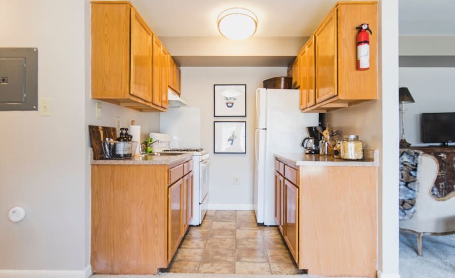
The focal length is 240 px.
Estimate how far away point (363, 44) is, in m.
1.736
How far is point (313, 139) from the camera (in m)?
2.852
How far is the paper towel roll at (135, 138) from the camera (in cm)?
236.9
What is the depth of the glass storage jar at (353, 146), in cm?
194.5
